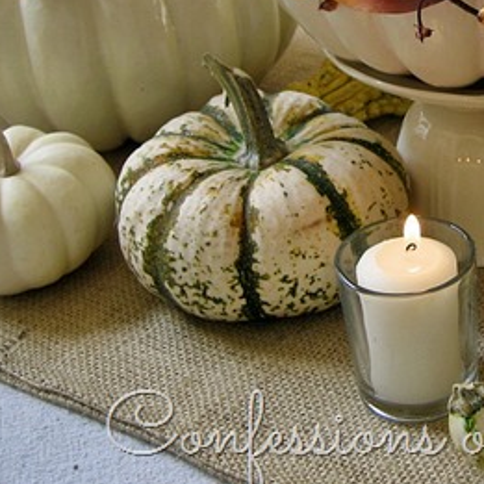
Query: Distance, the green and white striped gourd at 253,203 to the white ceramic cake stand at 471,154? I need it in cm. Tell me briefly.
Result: Somewhere around 12 cm.
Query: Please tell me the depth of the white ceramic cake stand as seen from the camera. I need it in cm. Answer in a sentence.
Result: The white ceramic cake stand sits about 92 cm away.
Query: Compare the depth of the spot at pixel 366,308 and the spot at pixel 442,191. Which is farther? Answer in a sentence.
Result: The farther one is the spot at pixel 442,191.
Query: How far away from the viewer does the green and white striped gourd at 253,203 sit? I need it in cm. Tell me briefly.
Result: Close to 87 cm.
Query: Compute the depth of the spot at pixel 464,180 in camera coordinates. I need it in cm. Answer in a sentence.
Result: That's 92 cm.
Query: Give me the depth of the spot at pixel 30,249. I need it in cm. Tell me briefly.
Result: Roughly 90 cm from the viewpoint.
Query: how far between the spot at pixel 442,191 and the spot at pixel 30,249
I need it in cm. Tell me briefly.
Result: Roughly 20 cm.
